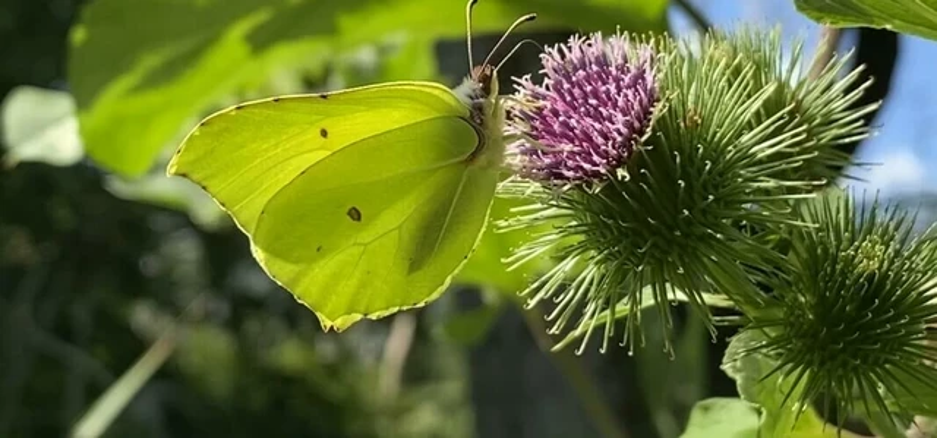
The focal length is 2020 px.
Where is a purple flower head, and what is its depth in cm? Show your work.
Position in the image: (583, 110)
Edge pixels: (521, 175), (644, 44)
Size in pixels = sqrt((644 - 521)^2 + (175 - 44)^2) = 180 px
Real size: about 1.7 cm
Distance = focal length * real size / size in pixels = 2020 * 1.7 / 180 = 19.1 cm
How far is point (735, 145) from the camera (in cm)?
20.0
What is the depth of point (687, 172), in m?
0.198
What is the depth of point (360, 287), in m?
0.221
